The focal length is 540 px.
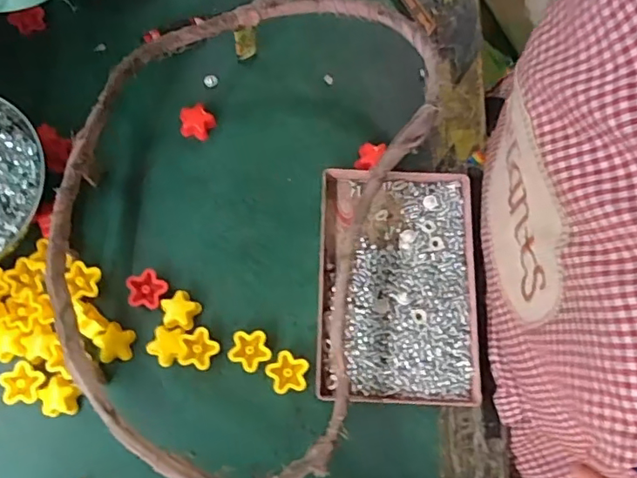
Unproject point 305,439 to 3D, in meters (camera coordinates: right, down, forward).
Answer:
(-0.009, 0.131, 0.357)

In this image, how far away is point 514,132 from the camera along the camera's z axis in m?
0.275

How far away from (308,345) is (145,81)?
0.758 ft

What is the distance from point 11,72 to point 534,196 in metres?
0.381

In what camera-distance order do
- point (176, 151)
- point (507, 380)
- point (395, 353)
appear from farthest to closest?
point (176, 151) → point (395, 353) → point (507, 380)

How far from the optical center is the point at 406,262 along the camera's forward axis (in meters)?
0.387

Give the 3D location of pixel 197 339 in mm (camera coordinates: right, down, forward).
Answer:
(-81, 67, 359)

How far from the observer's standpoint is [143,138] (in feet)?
1.324

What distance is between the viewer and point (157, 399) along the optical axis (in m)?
0.355

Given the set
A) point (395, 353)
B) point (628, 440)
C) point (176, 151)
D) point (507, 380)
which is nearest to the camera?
point (628, 440)

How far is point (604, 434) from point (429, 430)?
0.553ft

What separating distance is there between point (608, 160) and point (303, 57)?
0.928 feet

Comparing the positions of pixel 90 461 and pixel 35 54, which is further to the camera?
pixel 35 54

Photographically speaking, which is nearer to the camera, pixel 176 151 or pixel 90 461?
pixel 90 461

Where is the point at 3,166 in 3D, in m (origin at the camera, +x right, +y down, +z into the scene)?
(-0.207, -0.047, 0.348)

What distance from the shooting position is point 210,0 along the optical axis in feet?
1.458

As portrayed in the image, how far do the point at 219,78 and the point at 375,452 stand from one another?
29.5 cm

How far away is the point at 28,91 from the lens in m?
0.405

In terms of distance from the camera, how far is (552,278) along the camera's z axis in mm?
248

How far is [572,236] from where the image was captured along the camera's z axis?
227 mm

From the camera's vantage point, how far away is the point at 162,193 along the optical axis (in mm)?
392

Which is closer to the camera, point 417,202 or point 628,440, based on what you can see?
point 628,440

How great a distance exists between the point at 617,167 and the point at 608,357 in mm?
69
